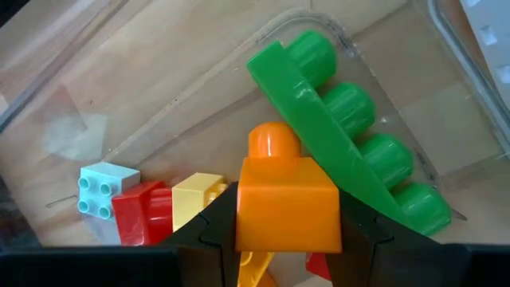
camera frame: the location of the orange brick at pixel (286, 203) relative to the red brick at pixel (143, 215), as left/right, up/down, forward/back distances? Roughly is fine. Right 75 mm, up 24 mm and back 74 mm.
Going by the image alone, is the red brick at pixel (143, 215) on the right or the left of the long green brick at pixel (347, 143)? Left.
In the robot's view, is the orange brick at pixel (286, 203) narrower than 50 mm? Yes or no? Yes.
